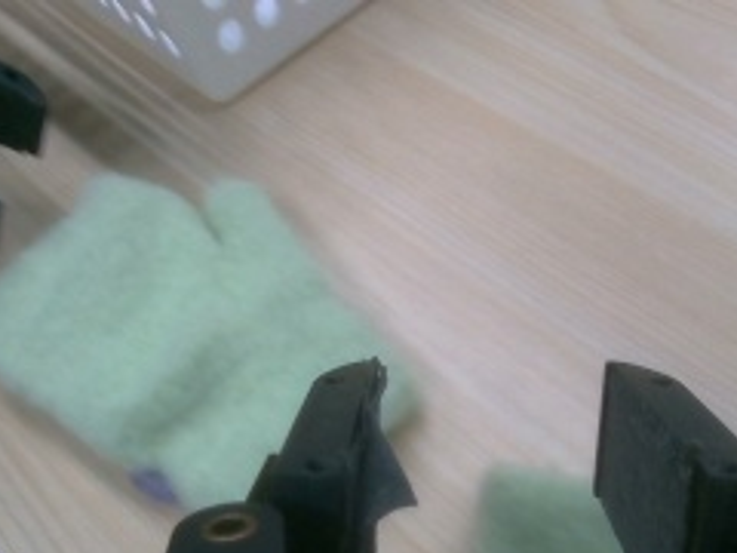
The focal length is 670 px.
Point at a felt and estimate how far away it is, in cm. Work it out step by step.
Position in the image: (164, 324)
Opposite edges: (81, 437), (305, 254)
Apparent size = √((305 − 81)² + (437 − 254)²) = 289 px
Actual size ≈ 7.2 cm
Distance = focal length × actual size ÷ apparent size = 670 × 7.2 ÷ 289 = 16.7 cm
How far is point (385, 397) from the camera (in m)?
0.17
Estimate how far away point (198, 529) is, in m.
0.07
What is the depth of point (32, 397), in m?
0.17
